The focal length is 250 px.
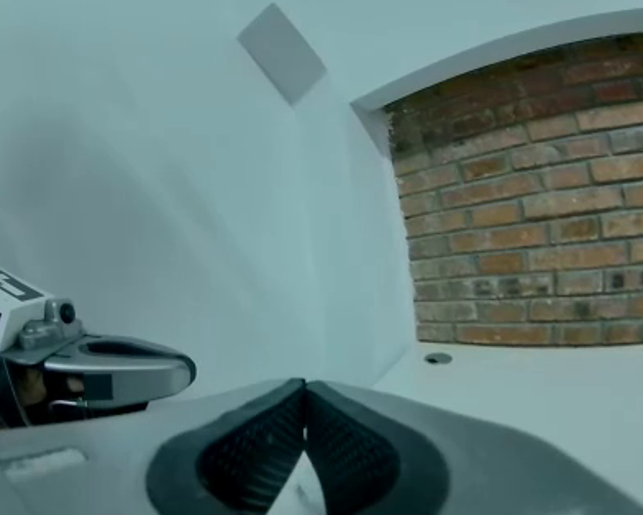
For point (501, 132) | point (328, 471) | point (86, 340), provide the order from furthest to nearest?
point (501, 132) > point (86, 340) > point (328, 471)

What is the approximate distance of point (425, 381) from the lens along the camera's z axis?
1.592 ft

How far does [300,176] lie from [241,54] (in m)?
0.364

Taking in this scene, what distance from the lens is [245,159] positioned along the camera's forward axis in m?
0.509

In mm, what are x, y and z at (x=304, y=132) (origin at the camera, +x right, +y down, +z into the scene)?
(-42, -336, 622)

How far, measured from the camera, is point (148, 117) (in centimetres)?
35.6

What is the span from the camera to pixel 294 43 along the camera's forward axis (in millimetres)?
495

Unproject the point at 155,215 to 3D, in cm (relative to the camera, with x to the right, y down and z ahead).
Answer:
(-28.1, -7.3, 36.5)

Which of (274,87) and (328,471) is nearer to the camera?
(328,471)

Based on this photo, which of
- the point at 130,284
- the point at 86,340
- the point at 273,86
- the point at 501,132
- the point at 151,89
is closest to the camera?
the point at 86,340

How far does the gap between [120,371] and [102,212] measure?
0.306 m

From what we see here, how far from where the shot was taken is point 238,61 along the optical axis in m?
0.511

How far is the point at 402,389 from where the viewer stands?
0.470 metres

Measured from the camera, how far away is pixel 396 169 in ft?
2.260

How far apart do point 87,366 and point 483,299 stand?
2.404 ft

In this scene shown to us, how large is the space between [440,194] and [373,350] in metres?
0.433

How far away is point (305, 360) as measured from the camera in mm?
582

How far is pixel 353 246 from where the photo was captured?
572 mm

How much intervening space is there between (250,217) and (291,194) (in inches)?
5.42

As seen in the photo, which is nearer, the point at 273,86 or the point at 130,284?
the point at 130,284

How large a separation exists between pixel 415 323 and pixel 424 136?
0.528 meters

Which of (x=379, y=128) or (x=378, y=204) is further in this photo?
(x=379, y=128)

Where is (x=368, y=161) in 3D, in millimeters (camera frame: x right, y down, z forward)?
(122, -245, 613)
